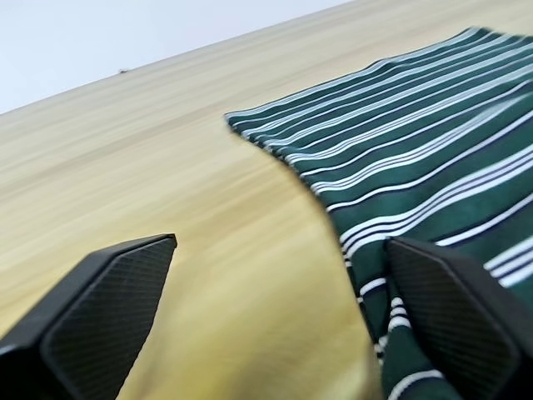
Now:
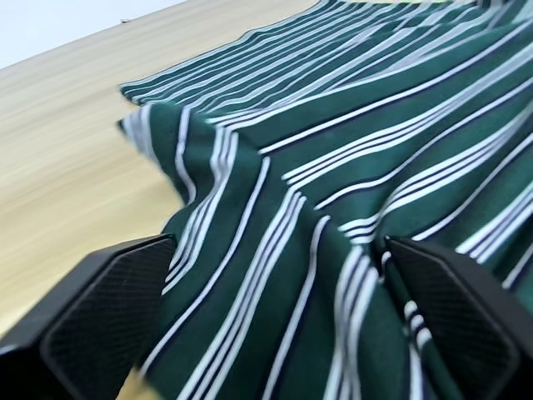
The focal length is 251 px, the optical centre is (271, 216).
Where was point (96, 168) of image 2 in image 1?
hidden
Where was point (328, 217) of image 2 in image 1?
moved
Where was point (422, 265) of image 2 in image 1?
on the gripper
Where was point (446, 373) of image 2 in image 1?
on the gripper
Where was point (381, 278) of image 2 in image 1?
on the gripper
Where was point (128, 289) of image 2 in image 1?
on the gripper
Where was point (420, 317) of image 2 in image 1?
on the gripper
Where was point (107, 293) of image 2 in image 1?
on the gripper
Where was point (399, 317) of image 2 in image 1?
on the gripper
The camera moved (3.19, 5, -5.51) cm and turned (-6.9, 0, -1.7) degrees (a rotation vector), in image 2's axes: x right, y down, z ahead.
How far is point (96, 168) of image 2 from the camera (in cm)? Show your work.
Same point in image 1: hidden, so can't triangulate
Estimated depth ≈ 17.5 cm
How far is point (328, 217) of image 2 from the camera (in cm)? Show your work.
Same point in image 1: it moved, so can't triangulate
Estimated depth ≈ 10.1 cm
